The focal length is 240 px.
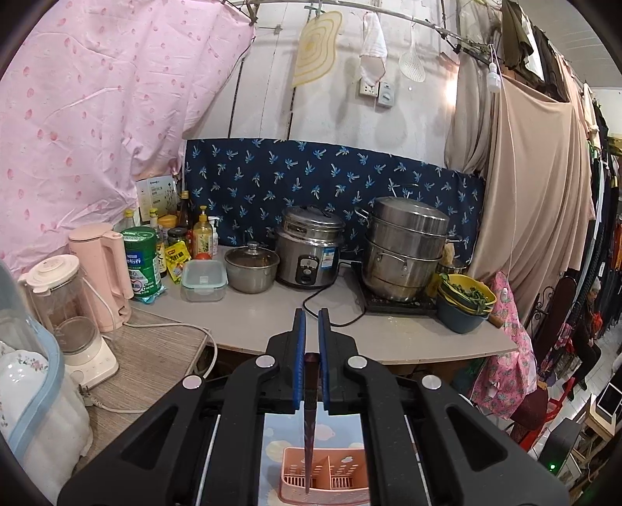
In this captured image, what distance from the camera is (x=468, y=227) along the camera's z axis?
37.62 inches

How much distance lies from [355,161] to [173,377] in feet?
3.20

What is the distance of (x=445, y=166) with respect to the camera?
107.3cm

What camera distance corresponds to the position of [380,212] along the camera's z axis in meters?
0.75

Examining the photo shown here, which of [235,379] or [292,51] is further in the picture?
[292,51]

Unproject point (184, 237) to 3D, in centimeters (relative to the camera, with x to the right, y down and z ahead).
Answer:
(-47.6, -5.5, 80.4)

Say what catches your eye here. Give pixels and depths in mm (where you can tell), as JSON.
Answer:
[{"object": "white wall", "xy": [341, 105], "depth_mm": 970}, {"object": "pink spotted curtain", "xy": [96, 129]}, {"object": "dark chopstick", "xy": [310, 420]}, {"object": "pink holder", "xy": [341, 478]}, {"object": "grey worktop", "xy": [388, 335], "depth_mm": 667}, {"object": "socket", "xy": [367, 90]}]

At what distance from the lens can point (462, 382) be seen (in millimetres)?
810

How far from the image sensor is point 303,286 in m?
0.83

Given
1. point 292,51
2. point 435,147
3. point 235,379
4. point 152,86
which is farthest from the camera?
point 435,147

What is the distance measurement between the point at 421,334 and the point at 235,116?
1.20 m

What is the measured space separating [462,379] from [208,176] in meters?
1.49

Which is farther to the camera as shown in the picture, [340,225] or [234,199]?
[234,199]

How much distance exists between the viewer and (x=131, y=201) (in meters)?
0.68

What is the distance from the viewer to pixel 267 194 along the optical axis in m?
1.02

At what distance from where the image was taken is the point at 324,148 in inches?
36.80

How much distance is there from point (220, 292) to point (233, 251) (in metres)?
0.16

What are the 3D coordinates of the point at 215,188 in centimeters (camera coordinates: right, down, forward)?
(-44.6, -29.5, 101.2)
